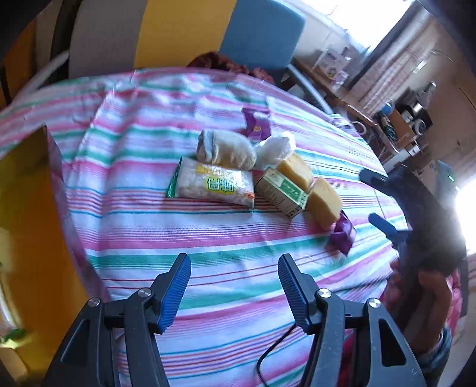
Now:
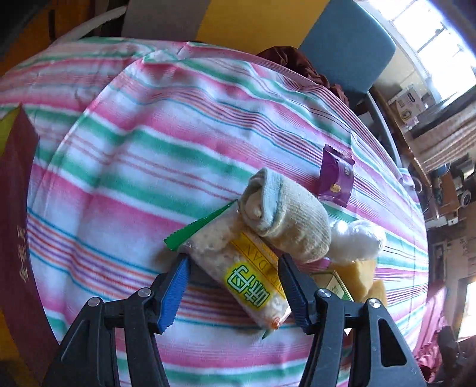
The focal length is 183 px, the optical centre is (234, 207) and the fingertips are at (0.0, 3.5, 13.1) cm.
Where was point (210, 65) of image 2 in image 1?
[159, 84]
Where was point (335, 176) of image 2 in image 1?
[254, 123]
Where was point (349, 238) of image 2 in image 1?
[267, 145]
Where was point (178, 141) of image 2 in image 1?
[155, 128]
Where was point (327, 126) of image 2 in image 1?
[246, 98]
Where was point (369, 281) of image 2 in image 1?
[306, 173]
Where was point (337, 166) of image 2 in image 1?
[253, 117]
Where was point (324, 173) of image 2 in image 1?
[248, 125]
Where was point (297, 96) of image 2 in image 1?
[220, 86]
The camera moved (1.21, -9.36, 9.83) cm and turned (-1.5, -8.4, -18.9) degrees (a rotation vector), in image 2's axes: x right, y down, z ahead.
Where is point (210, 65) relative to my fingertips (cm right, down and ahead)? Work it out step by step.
Same point in image 1: (159, 84)
Lens distortion: too large to triangulate
Estimated depth ≈ 18.5 cm
Right of the camera ≈ -3.0 cm
Down from the camera ≈ -18.6 cm
Offset = (right, down, depth) - fingertips = (-3.0, -18.6, 18.5) - (0.0, 3.5, 13.1) = (-3.0, -22.1, 5.4) cm
Is that point where the fingertips would close? no
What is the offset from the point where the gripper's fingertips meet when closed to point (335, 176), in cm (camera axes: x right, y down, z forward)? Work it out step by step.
Same point in image 1: (254, 123)
Lens distortion: too large to triangulate
Estimated depth ≈ 17.5 cm
Right of the camera ≈ 11.0 cm
Down from the camera ≈ -3.4 cm
Offset = (right, down, depth) - fingertips = (11.0, -3.4, 17.5) - (0.0, 3.5, 13.1) = (11.0, -6.9, 4.4) cm
Is that point where the fingertips would close? no
